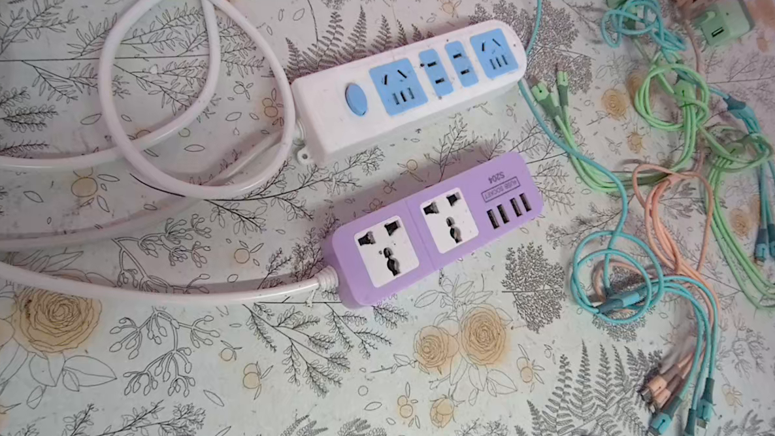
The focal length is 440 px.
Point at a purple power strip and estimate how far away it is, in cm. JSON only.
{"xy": [434, 227], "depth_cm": 28.8}
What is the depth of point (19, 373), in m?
0.224
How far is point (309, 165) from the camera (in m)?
0.301
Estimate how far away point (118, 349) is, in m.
0.240
